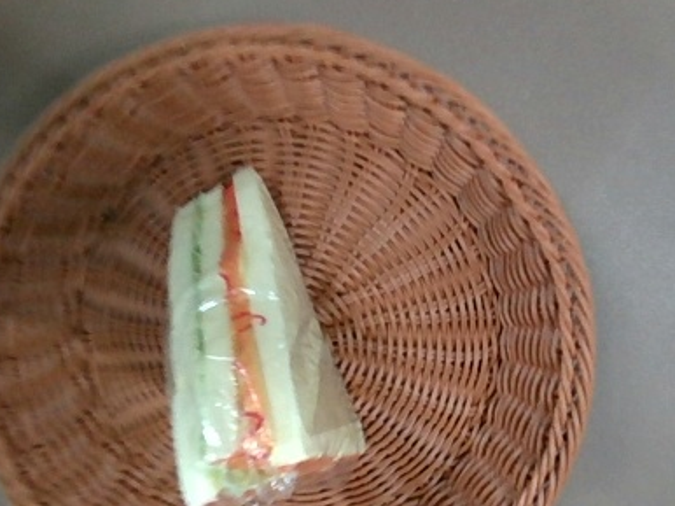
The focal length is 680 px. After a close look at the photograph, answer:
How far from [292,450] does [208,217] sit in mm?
123

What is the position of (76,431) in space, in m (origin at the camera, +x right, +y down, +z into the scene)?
(-0.132, 0.091, 0.355)

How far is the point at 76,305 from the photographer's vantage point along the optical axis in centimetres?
36.1

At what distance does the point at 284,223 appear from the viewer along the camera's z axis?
0.34 metres

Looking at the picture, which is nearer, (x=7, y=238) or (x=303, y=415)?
(x=303, y=415)

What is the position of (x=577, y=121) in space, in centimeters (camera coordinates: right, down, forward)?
(12.1, -6.6, 33.3)

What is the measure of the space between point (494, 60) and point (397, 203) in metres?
0.09

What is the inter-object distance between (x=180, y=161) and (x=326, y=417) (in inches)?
5.98

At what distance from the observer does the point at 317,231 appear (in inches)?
13.40

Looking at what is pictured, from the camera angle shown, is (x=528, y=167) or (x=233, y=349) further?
(x=528, y=167)

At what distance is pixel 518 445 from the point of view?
0.32 meters

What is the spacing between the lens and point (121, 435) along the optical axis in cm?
36.5

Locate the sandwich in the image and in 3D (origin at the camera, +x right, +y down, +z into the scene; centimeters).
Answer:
[245,349], at (-3.4, 3.7, 26.2)

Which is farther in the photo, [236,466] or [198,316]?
[198,316]

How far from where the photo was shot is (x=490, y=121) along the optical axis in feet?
0.93

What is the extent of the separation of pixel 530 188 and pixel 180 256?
156 millimetres

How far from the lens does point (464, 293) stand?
0.34 metres

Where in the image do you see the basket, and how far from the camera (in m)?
[485, 275], 0.335 m

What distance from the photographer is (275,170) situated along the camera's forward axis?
340 mm
